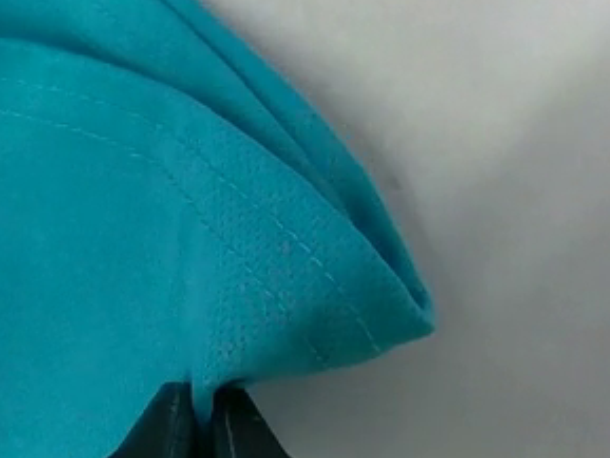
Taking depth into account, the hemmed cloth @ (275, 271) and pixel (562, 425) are seven centimetres apart.
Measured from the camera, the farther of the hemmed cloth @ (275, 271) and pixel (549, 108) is pixel (549, 108).
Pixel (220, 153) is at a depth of fifteen centimetres.
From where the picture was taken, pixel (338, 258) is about fourteen centimetres away.
